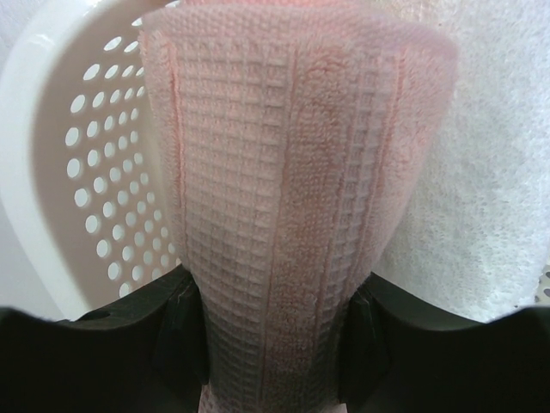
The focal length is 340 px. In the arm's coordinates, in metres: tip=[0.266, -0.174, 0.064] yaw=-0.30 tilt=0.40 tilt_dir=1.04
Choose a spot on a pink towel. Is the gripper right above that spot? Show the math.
Pink towel: pixel (298, 109)
Going straight down, the gripper lands at: (266, 248)
Gap right in the image ≈ 0.002 m
Gap up in the image ≈ 0.071 m
Image right, in the arm's axes = (cos(yaw), sin(yaw)) = (cos(-0.30), sin(-0.30)) = (0.955, -0.296)
Image up, in the arm's axes = (-sin(yaw), cos(yaw)) = (0.296, 0.955)
Move = gap right × image right + gap up × image up = 0.002 × (0.955, -0.296) + 0.071 × (0.296, 0.955) = (0.023, 0.067) m
New position = tip + move = (0.266, -0.174) + (0.023, 0.067) = (0.289, -0.107) m
Length of the move = √(0.023² + 0.067²) = 0.071 m
Lined up (within 0.02 m)? 0.071 ≥ 0.02, so no
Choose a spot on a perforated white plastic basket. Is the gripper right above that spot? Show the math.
Perforated white plastic basket: pixel (82, 198)
Going straight down, the gripper lands at: (266, 248)
Gap right in the image ≈ -0.070 m
Gap up in the image ≈ 0.029 m
Image right, in the arm's axes = (cos(yaw), sin(yaw)) = (cos(-0.30), sin(-0.30)) = (0.955, -0.296)
Image up, in the arm's axes = (-sin(yaw), cos(yaw)) = (0.296, 0.955)
Move = gap right × image right + gap up × image up = -0.070 × (0.955, -0.296) + 0.029 × (0.296, 0.955) = (-0.058, 0.048) m
New position = tip + move = (0.266, -0.174) + (-0.058, 0.048) = (0.208, -0.126) m
Length of the move = √((-0.058)² + 0.048²) = 0.075 m
Lined up (within 0.02 m)? 0.075 ≥ 0.02, so no
